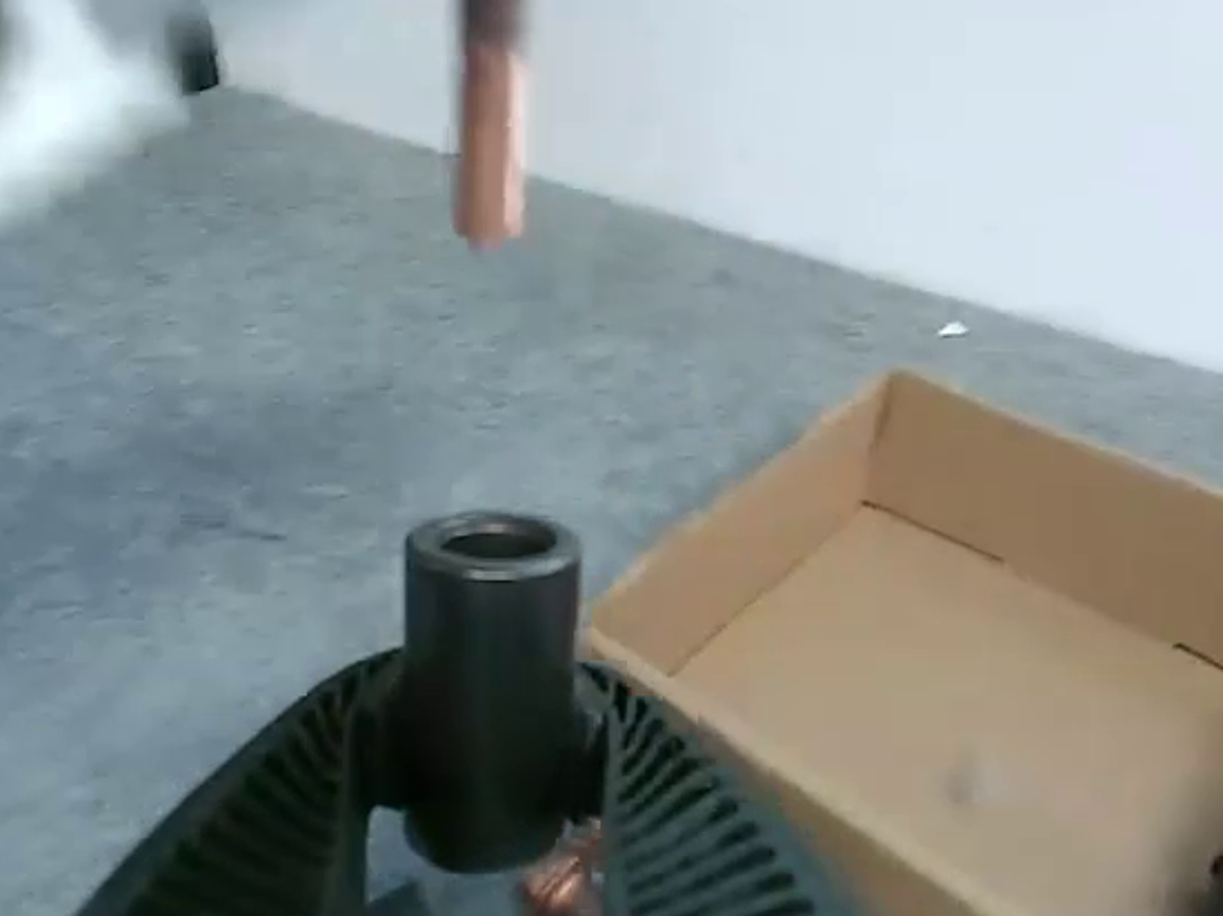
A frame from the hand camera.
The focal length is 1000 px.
what length is the black sleeve at (x=490, y=650)
Options: 4.3 inches | 1.6 inches | 2.7 inches
Answer: 1.6 inches
width of the black sleeve at (x=490, y=650)?
Options: 0.4 inches | 0.2 inches | 0.8 inches
Answer: 0.8 inches
How far back from the lens is the black sleeve at (x=490, y=650)?
Options: 6.2 inches | 8.9 inches | 12.8 inches | 4.3 inches
Answer: 4.3 inches
